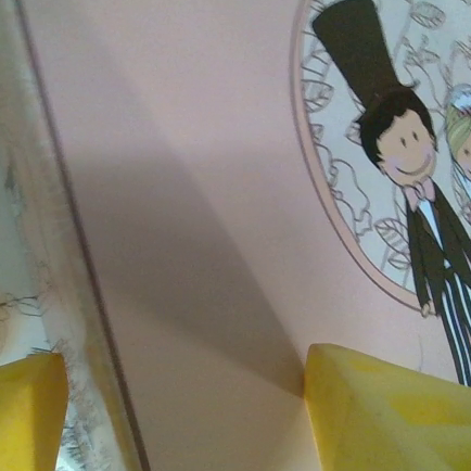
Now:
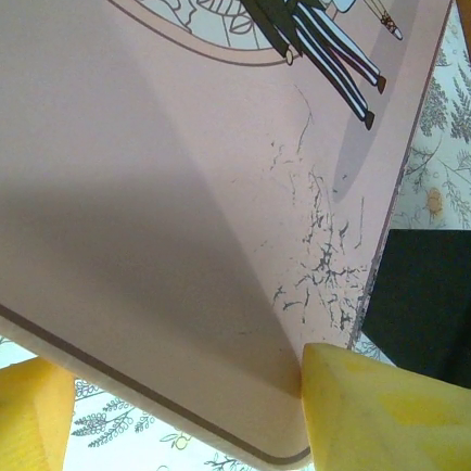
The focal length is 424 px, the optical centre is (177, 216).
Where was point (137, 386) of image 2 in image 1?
moved
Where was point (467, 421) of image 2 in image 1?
on the gripper
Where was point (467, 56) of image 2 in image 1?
out of view
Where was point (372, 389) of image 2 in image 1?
on the gripper
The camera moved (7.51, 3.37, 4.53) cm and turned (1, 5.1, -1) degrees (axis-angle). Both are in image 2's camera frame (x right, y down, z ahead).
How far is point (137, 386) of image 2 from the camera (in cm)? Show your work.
Same point in image 1: it moved, so can't triangulate
Depth by eye: about 7.5 cm
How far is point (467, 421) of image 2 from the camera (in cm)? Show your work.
Same point in image 1: it moves with the camera, so can't triangulate
Depth by eye: about 6.2 cm
